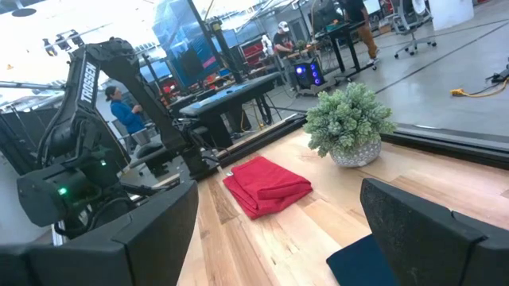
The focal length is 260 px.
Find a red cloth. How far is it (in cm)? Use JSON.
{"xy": [262, 193], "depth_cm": 46.6}
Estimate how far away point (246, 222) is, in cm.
46.3
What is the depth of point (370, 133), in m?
0.417
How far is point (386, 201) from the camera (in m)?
0.088
